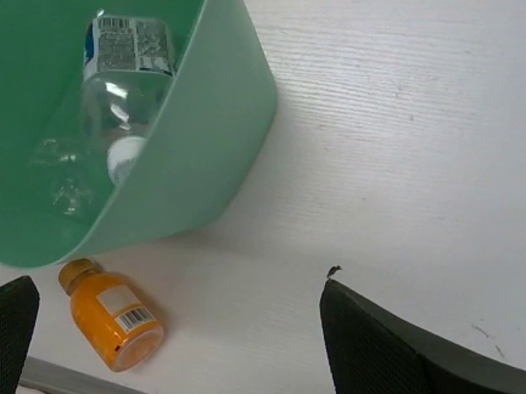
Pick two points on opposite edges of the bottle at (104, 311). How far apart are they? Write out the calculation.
Actual size ≈ 6.0 cm
Edges: (81, 330), (132, 290)
Size in the image = √((132 − 81)² + (330 − 290)²) = 65 px
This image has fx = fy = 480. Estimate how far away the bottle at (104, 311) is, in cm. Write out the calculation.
Distance from the camera = focal length × actual size ÷ size in the image = 480 × 6.0 ÷ 65 = 44.3 cm
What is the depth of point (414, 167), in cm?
41.0
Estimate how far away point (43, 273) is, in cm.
53.7
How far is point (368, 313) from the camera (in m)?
0.11
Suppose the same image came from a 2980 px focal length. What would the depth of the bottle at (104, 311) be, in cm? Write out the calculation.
Distance from the camera = focal length × actual size ÷ size in the image = 2980 × 6.0 ÷ 65 = 275.1 cm
